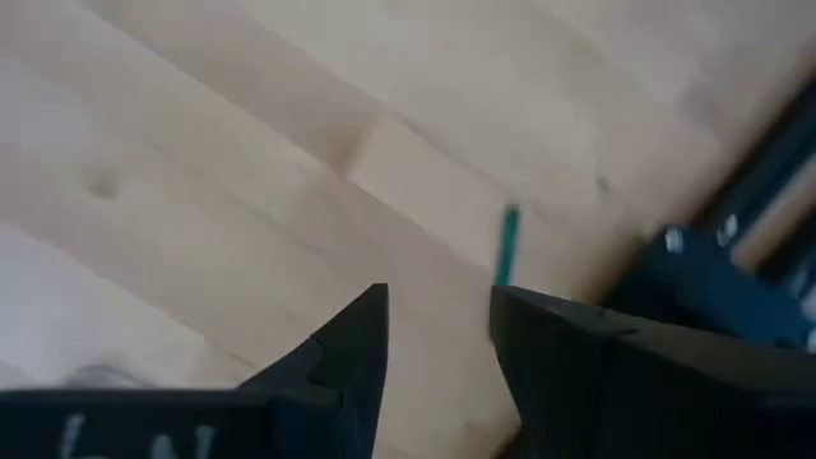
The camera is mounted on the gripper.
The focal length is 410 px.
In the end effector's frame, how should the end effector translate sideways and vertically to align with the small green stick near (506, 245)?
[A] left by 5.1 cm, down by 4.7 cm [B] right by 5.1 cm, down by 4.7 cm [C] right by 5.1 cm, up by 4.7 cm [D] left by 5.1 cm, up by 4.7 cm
[B] right by 5.1 cm, down by 4.7 cm
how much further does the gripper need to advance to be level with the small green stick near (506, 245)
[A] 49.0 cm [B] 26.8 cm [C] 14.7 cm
[C] 14.7 cm
